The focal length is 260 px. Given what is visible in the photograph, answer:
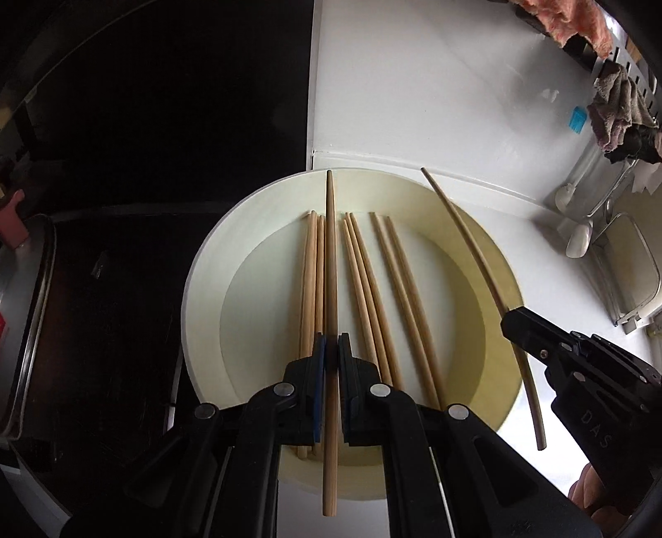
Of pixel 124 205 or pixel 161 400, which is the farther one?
pixel 124 205

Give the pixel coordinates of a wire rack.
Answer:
(633, 273)

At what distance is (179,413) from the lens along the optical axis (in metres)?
0.191

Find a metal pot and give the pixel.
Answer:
(25, 323)

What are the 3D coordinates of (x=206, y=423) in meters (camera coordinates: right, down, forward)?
(-0.037, 0.044, 0.060)

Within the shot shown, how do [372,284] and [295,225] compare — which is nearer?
[372,284]

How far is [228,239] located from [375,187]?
0.546 feet

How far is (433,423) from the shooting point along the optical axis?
0.221ft

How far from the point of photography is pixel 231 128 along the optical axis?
0.225m

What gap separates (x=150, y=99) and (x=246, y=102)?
0.396ft

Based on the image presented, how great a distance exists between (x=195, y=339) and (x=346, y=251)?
0.565 feet

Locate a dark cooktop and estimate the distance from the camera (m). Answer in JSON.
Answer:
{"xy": [124, 290], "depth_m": 0.246}

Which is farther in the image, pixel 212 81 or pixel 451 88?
pixel 451 88

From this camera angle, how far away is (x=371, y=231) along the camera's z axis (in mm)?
286

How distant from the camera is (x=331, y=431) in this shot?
10.4cm

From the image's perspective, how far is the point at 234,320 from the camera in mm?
220

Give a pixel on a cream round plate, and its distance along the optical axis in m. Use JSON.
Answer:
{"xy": [207, 290], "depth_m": 0.198}

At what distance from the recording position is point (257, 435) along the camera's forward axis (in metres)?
0.057

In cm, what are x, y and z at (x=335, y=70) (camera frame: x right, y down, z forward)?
(0.6, -25.0, 23.3)

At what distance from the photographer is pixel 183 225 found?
0.307 metres

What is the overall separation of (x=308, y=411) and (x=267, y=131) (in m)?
0.260
